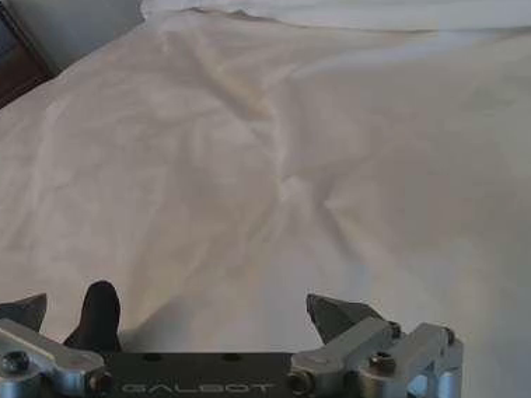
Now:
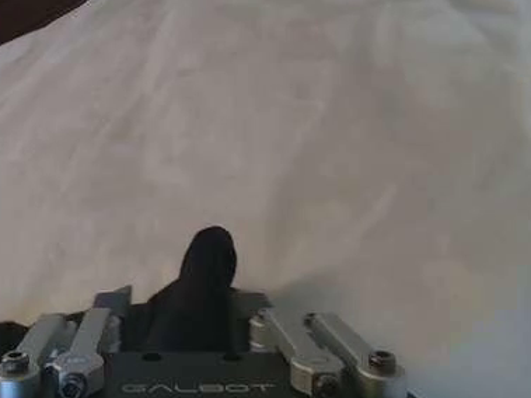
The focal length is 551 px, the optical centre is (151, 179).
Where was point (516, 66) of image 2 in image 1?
[272, 155]
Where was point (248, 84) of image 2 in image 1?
[110, 190]
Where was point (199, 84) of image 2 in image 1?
[74, 195]
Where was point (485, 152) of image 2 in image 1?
[256, 213]
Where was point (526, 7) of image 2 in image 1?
[276, 115]
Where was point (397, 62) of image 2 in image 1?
[206, 160]
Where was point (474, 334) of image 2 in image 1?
[239, 320]
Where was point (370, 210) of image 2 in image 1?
[191, 264]
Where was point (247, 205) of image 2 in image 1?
[115, 278]
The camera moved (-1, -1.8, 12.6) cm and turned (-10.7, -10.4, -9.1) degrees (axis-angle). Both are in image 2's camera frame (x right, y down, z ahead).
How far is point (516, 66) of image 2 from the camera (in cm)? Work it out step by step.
In image 1: (272, 155)
Lens distortion: small
Corrected for the turn = (272, 155) rotated by (10.7, 10.4, 9.1) degrees = (398, 75)
Parallax in x = 398 - 516 = -118 px
Pixels from centre = 398 - 151 = 247 px
Depth = (focal length · move right - pixels from centre · move ahead) / parallax = (551 · (-1) - 247 · 12.6) / (-118) = (-551 - 3112.2) / (-118) = -3663.2 / (-118) = 31.0 cm
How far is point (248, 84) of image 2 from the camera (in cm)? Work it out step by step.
In image 1: (110, 190)
Lens distortion: small
Corrected for the turn = (110, 190) rotated by (10.7, 10.4, 9.1) degrees = (217, 88)
Parallax in x = 217 - 248 = -31 px
Pixels from centre = 217 - 151 = 66 px
Depth = (focal length · move right - pixels from centre · move ahead) / parallax = (551 · (-1) - 66 · 12.6) / (-31) = (-551 - 831.6) / (-31) = -1382.6 / (-31) = 44.6 cm
